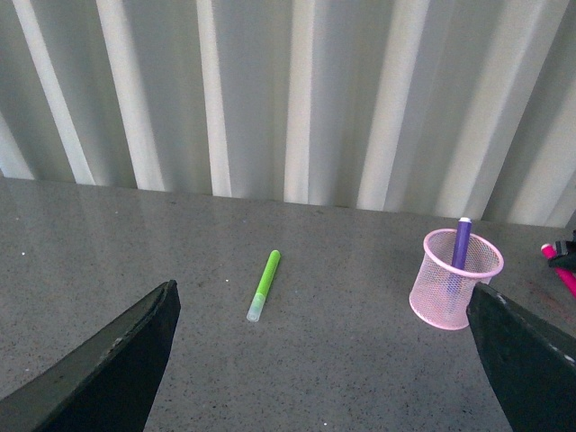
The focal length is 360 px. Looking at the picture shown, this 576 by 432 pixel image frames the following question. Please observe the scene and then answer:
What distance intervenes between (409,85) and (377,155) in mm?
127

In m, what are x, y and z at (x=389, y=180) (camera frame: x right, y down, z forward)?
(0.188, -0.074, 0.658)

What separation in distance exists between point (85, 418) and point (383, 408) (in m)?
0.360

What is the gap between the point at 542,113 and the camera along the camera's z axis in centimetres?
59.5

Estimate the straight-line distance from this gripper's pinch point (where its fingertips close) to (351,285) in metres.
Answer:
0.427

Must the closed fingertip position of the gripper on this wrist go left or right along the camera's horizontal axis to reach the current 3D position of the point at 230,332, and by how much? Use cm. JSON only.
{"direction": "left", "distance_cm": 7.6}

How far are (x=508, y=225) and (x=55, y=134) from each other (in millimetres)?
904

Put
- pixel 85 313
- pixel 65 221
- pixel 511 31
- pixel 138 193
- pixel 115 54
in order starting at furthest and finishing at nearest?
pixel 138 193, pixel 65 221, pixel 115 54, pixel 511 31, pixel 85 313

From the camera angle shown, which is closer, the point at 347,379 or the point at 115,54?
the point at 347,379

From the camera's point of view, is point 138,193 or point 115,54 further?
point 138,193

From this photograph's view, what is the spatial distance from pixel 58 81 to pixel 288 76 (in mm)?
393

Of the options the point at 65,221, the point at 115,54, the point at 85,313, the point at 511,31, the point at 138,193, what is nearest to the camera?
the point at 85,313

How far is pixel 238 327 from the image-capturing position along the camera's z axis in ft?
1.441

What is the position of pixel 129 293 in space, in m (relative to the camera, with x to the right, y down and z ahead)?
(-0.211, 0.098, 0.479)

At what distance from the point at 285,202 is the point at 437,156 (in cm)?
30.0

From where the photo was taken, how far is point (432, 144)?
0.655 m

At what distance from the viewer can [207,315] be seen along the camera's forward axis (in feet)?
1.485

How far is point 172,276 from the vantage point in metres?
0.511

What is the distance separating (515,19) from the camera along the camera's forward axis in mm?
506

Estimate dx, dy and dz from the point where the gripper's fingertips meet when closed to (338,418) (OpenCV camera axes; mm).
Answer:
(42, 171, 246)

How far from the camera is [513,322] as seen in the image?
8.1 cm

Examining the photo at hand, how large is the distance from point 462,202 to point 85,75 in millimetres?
724

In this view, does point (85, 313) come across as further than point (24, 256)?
No

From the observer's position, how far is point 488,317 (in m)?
0.091

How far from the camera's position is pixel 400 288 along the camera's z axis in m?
0.513

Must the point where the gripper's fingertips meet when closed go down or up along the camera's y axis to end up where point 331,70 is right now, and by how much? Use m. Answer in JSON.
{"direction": "up", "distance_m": 0.258}

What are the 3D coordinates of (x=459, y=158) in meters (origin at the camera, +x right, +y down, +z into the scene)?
(0.311, -0.112, 0.645)
